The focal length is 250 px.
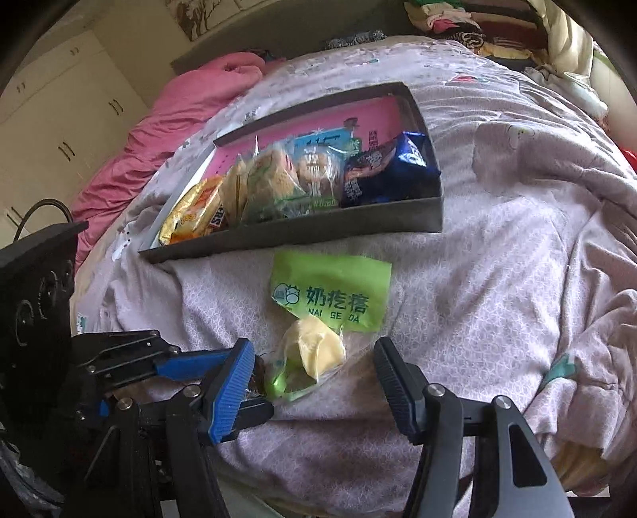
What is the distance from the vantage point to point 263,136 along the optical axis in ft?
1.02

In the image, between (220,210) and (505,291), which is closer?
(505,291)

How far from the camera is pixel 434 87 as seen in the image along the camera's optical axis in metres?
0.22

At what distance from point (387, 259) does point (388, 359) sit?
6.0 cm

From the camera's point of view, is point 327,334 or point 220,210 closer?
point 327,334

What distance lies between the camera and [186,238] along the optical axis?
0.707 feet

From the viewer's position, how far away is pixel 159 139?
573 millimetres

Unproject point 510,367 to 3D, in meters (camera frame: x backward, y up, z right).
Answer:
(-0.082, -0.042, 0.092)

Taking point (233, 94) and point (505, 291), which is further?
point (233, 94)

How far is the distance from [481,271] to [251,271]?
152mm

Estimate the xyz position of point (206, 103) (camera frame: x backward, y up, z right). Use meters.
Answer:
(-0.623, 0.610, -0.381)

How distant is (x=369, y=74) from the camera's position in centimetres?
39.6

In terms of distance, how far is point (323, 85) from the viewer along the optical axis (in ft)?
1.39

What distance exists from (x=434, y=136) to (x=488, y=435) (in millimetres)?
221

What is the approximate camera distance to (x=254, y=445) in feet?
0.36

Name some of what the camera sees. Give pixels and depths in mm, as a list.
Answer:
- green packet [318,330]: 124 mm

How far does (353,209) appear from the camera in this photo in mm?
128

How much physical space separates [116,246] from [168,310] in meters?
0.30
